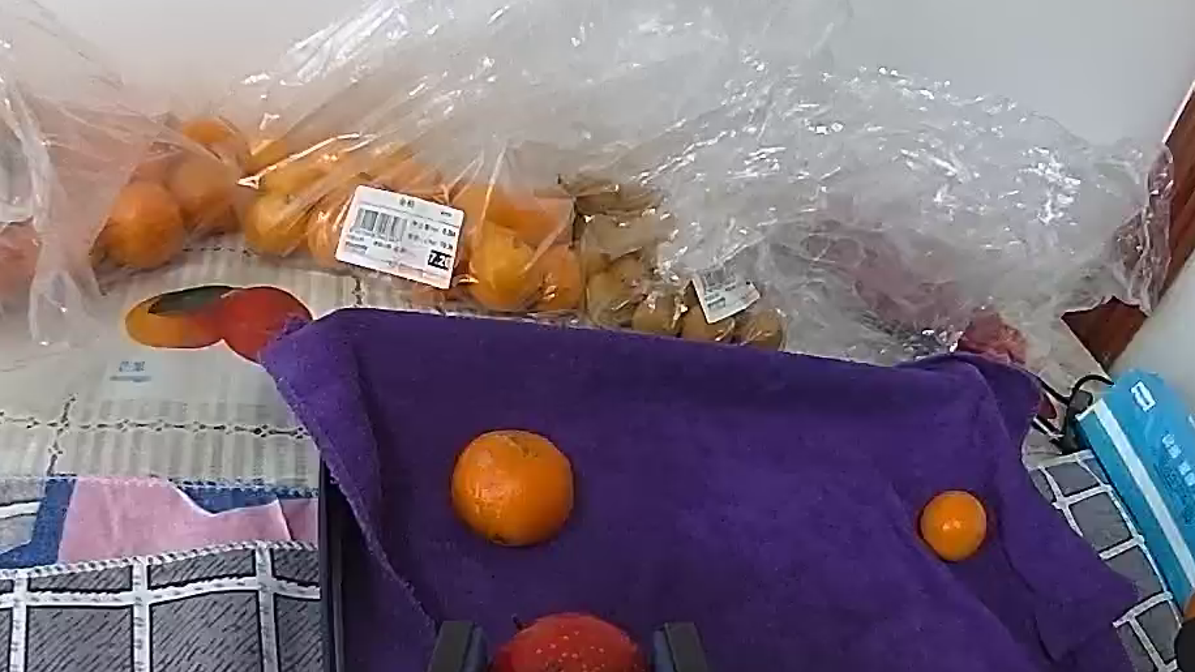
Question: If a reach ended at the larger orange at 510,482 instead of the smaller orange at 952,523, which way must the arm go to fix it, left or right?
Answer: Right.

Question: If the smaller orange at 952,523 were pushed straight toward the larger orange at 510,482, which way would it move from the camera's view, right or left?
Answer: Left.

